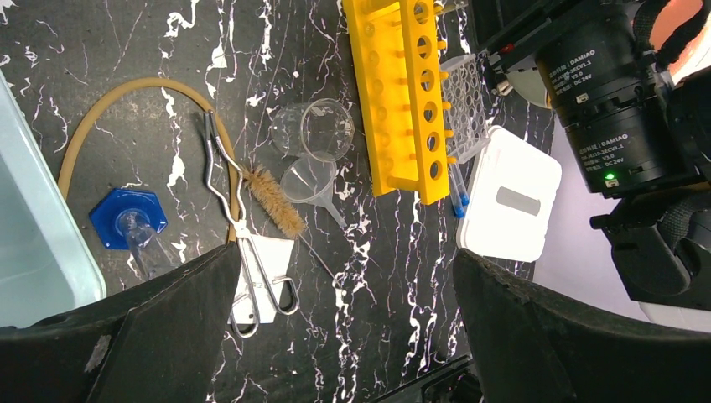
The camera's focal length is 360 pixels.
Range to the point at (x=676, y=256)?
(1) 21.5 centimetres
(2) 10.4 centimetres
(1)
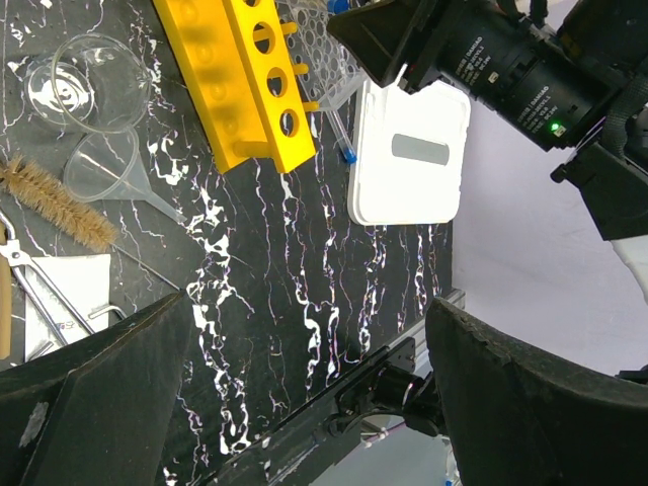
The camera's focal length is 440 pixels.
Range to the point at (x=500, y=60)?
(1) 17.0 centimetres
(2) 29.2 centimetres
(2)
